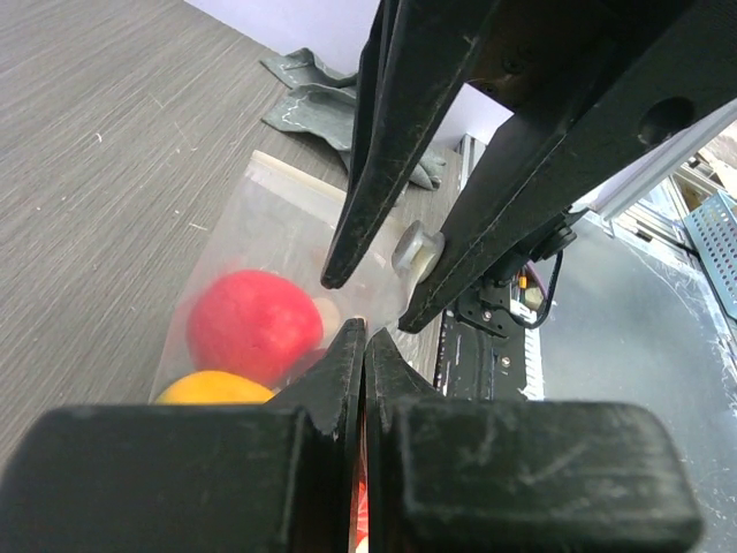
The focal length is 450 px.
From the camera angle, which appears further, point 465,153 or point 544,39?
point 465,153

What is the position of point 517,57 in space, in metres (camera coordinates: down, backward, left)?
(-0.058, -0.117, -0.039)

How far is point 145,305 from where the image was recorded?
361 mm

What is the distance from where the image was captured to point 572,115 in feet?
0.298

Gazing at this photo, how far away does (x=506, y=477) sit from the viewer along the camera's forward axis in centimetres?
3.1

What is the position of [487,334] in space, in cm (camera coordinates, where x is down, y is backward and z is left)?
(6.3, -50.7, -13.3)

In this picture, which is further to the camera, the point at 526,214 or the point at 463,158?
the point at 463,158

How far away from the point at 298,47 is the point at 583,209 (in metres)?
0.510

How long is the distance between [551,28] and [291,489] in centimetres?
11.3

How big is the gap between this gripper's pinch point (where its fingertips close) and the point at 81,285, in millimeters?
298

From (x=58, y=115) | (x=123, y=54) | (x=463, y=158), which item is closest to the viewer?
(x=58, y=115)

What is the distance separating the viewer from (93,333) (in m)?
0.331

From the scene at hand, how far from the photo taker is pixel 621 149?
0.091 metres

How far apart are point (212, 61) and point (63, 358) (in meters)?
0.443

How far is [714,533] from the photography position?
0.473 meters

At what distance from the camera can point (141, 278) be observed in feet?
1.225

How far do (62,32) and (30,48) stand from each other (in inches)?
2.00

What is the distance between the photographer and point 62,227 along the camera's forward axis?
369 mm

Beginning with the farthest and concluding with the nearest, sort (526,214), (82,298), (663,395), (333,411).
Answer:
(663,395), (82,298), (526,214), (333,411)

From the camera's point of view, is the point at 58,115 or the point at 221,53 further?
the point at 221,53

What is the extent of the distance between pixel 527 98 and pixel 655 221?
3.107 feet

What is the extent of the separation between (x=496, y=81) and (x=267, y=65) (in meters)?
0.599

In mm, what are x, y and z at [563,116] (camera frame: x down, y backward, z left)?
(-33, -92, -40)

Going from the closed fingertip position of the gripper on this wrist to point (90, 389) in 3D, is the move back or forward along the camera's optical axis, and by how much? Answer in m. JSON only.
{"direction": "forward", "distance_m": 0.159}

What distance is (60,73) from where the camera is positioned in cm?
46.7

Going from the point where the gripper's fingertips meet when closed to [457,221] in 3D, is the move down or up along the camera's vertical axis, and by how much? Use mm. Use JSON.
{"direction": "up", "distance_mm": 33}

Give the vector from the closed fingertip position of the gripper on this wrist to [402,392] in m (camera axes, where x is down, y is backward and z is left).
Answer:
(0.005, 0.063, -0.009)
